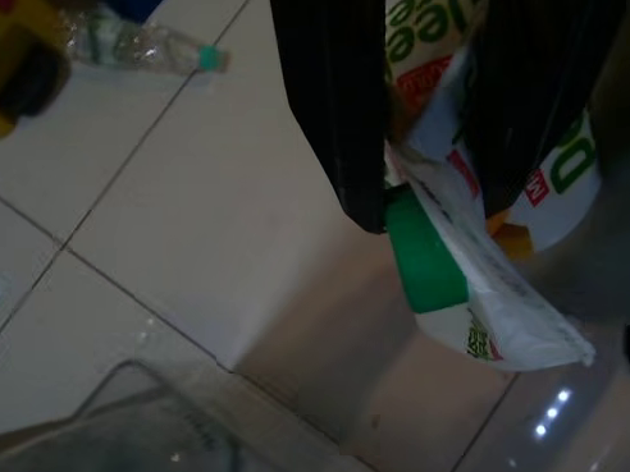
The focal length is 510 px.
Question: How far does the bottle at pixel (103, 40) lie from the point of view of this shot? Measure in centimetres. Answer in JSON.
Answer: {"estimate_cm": 63.1}

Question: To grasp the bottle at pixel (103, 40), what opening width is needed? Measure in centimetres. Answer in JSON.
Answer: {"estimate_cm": 6.0}

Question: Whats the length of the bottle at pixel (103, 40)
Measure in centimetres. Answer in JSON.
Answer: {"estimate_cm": 19.7}

